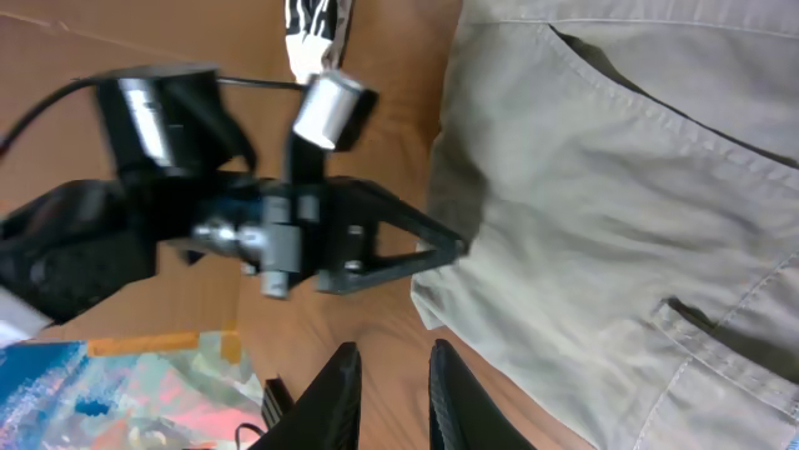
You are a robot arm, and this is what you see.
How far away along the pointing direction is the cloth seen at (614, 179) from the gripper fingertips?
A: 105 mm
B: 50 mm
A
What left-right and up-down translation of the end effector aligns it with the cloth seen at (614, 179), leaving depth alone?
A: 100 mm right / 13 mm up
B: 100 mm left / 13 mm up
A
